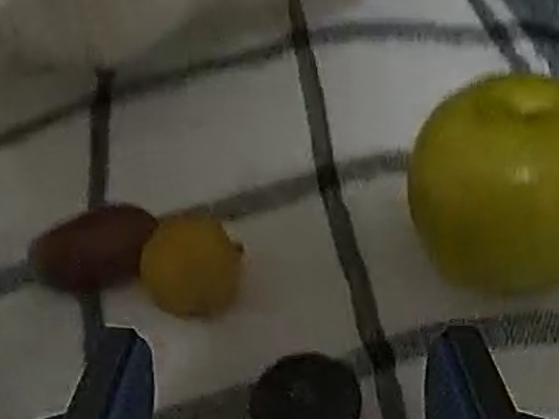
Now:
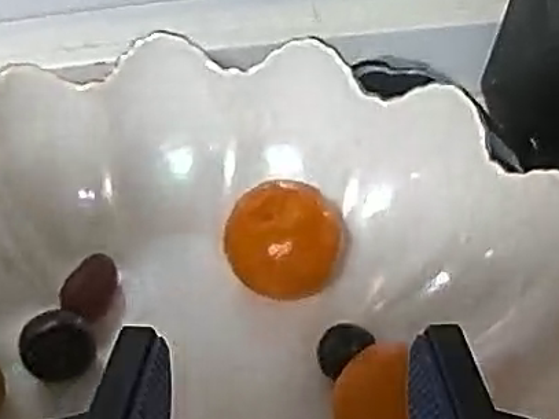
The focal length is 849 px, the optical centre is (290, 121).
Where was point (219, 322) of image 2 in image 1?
out of view
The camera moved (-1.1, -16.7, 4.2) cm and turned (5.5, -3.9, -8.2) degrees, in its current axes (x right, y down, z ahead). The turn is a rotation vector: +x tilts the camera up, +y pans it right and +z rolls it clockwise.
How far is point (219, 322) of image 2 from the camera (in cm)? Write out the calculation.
In image 1: out of view, so can't triangulate
Depth: about 31.5 cm
